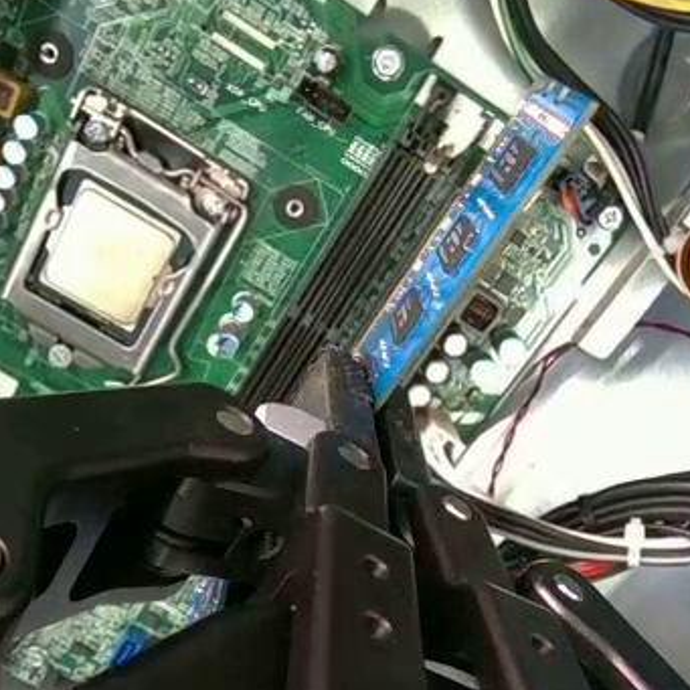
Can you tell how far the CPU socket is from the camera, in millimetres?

218 millimeters

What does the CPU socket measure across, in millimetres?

51 millimeters

